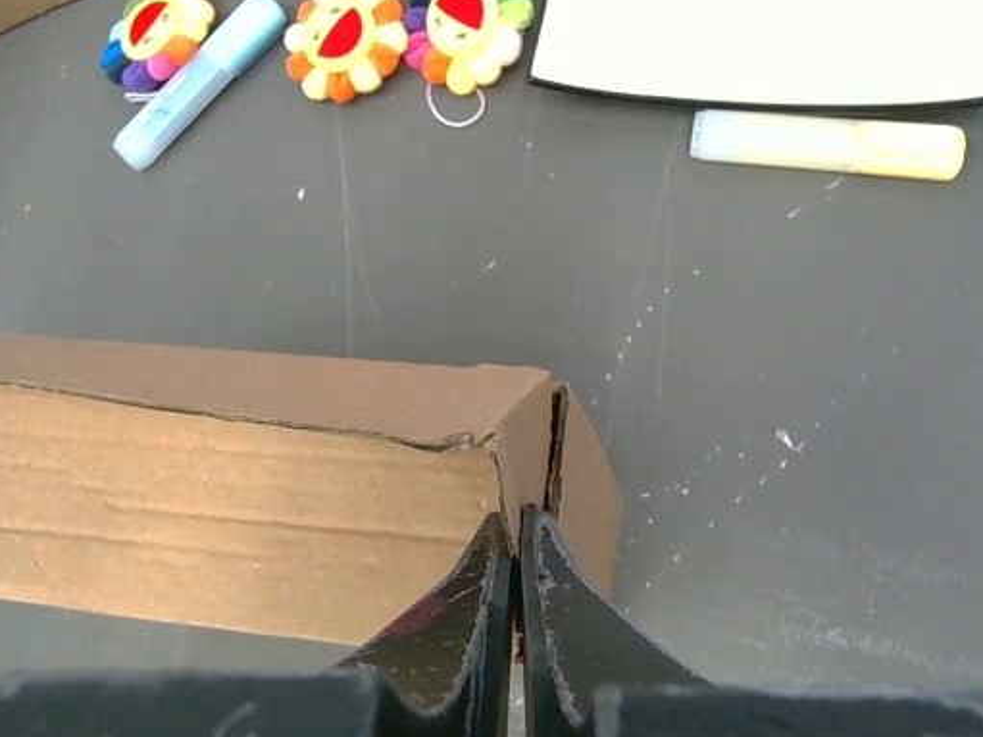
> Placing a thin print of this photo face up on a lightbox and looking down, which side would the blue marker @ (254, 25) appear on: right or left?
left
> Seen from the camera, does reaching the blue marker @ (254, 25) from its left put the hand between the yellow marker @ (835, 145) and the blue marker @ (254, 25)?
no
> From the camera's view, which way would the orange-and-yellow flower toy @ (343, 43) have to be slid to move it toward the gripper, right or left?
right
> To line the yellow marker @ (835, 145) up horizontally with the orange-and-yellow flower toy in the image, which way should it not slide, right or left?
right
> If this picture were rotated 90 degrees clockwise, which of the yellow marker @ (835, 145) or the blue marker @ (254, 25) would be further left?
the yellow marker
